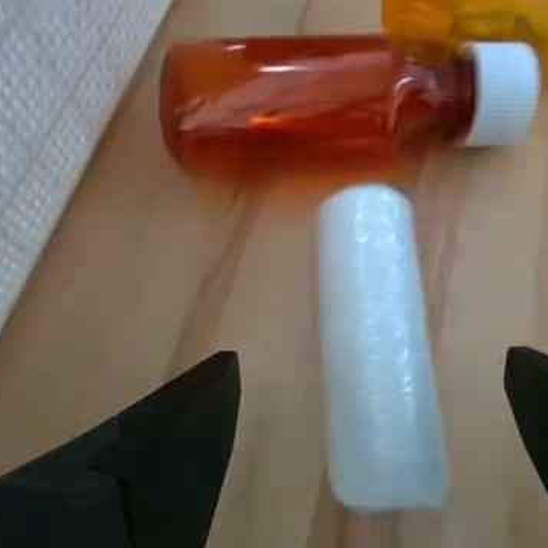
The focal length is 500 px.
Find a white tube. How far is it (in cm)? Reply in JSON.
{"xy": [385, 440], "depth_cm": 10.7}
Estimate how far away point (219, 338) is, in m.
0.14
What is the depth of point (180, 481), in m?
0.07
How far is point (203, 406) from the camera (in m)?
0.08
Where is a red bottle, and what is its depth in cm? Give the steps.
Position in the image: (299, 103)
Edge pixels: (160, 108), (537, 97)
Span in pixels = sqrt((537 - 160)**2 + (108 - 97)**2) = 377 px
True span ~ 10.8 cm
Depth = focal length * true span / span in pixels = 500 * 10.8 / 377 = 14.3 cm
